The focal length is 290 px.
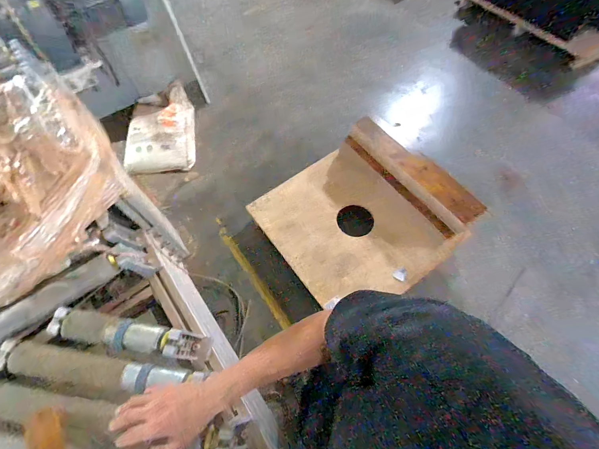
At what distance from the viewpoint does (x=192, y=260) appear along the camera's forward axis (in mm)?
1530

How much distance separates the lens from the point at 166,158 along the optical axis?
5.731 ft

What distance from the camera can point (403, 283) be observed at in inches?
54.99

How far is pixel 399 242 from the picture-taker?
1510 mm

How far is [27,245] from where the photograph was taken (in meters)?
0.443

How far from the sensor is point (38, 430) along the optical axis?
0.461 metres

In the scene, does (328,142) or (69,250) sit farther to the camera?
(328,142)

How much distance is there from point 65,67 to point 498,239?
2034 millimetres

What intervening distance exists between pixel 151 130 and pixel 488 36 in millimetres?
1883

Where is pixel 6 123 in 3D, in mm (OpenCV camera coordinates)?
(-468, -162, 463)

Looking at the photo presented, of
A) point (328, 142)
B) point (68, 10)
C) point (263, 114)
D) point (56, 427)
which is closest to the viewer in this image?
point (56, 427)

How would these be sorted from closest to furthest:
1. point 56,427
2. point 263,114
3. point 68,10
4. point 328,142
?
1. point 56,427
2. point 68,10
3. point 328,142
4. point 263,114

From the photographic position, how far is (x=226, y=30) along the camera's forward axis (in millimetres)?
1968

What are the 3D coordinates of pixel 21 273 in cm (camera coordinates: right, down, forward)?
(-42.8, 7.6, 45.2)

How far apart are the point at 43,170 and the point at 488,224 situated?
1.516 meters

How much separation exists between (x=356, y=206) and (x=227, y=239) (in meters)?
0.708

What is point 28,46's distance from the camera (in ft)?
3.673

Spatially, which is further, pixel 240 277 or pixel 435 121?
pixel 435 121

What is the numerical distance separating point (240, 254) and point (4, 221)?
1161 millimetres

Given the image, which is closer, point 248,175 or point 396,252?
point 396,252

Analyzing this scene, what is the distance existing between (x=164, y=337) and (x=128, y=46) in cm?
178.6

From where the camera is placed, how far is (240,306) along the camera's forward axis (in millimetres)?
1460

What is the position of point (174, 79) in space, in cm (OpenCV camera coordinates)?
(-79.4, -92.8, 183.9)
